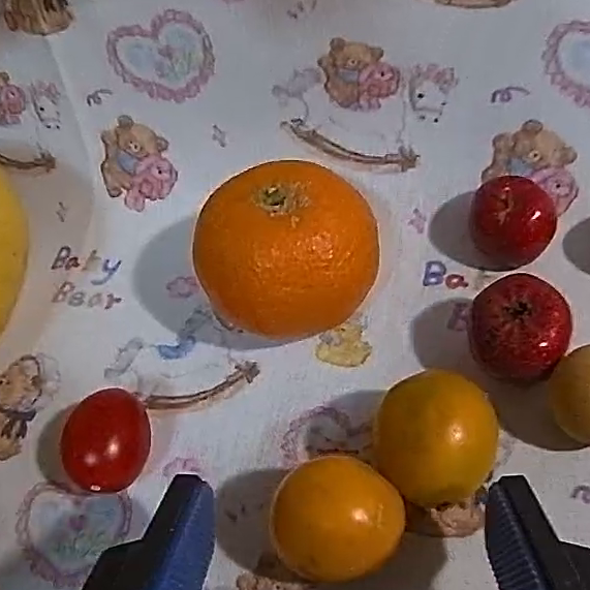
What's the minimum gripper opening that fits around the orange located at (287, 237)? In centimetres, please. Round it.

Approximately 5 centimetres.

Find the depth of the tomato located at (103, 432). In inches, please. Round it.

I'd estimate 6 inches.

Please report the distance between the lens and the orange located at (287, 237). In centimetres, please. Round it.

It's 15 centimetres away.

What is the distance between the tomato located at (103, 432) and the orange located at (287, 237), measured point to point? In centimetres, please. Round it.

I get 7 centimetres.

